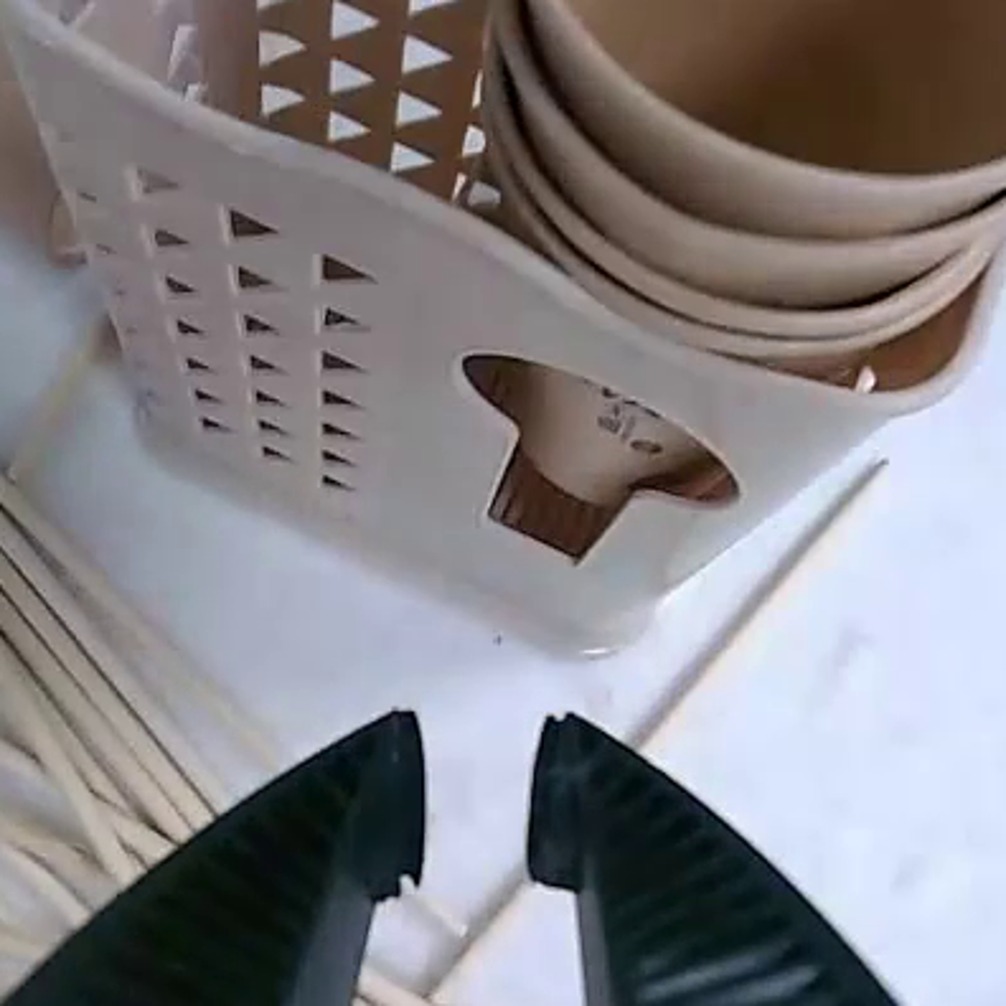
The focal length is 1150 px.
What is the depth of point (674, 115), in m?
0.122
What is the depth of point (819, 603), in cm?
31.2
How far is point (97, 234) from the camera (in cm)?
19.8
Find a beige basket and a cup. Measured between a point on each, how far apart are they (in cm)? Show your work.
Beige basket: pixel (306, 290), depth: about 18.2 cm
Cup: pixel (773, 115), depth: about 17.4 cm
Offset in the image plane: about 7.5 cm
Depth offset = 18.2 - 17.4 = 0.8 cm
Total distance = sqrt(offset in the image plane^2 + depth offset^2) = sqrt(7.5^2 + 0.8^2) = 7.5 cm
